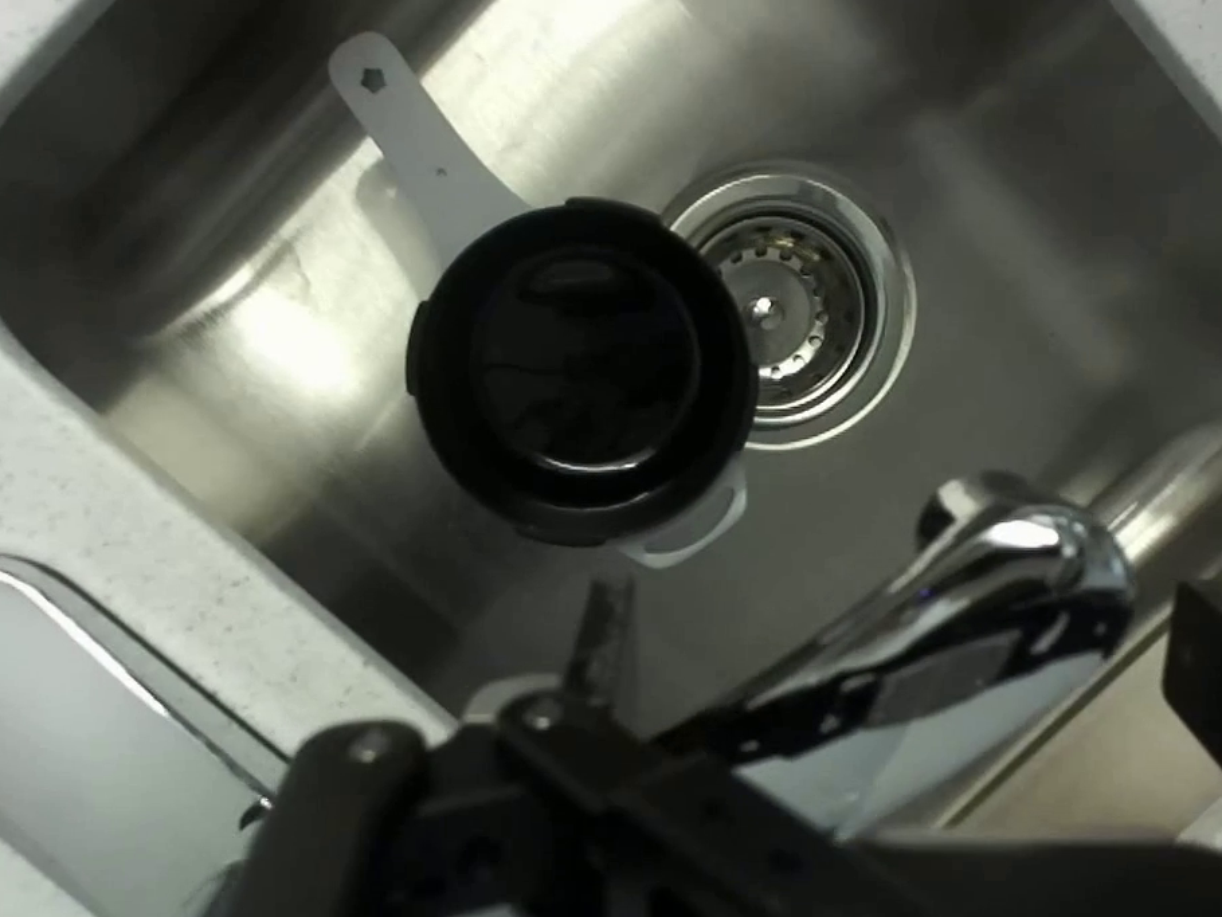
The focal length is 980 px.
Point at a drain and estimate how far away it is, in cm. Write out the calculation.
Position in the image: (803, 253)
Edge pixels: (759, 167), (853, 423)
Size in pixels = √((853 - 759)² + (423 - 167)²) = 273 px
True size ≈ 11.4 cm
Distance from the camera = focal length × true size / size in pixels = 980 × 11.4 / 273 = 40.9 cm
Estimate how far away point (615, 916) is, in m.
0.098
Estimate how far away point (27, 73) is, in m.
0.236
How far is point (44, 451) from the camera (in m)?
0.248
